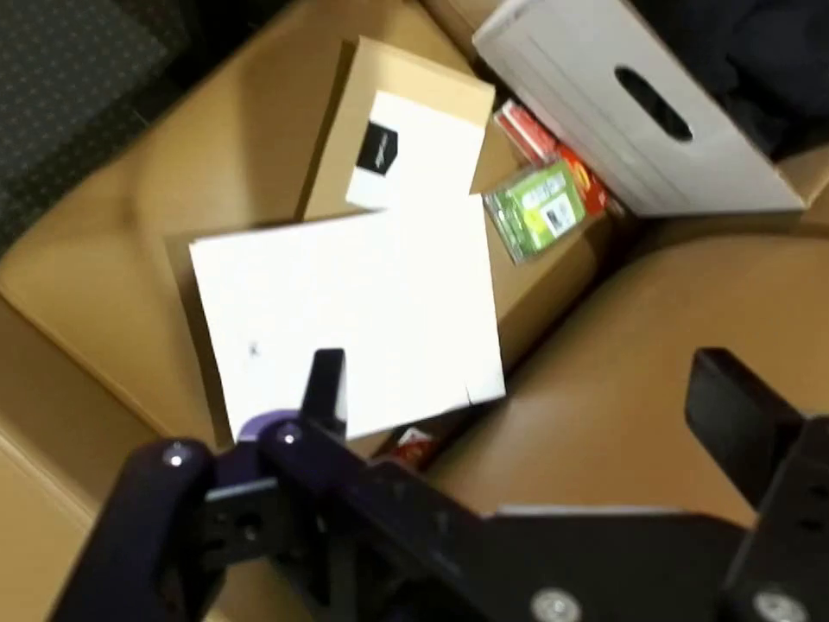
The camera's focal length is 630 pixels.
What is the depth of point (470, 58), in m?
0.783
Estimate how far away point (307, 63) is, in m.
0.715
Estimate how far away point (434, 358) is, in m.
0.707
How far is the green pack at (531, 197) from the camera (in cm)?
75.3
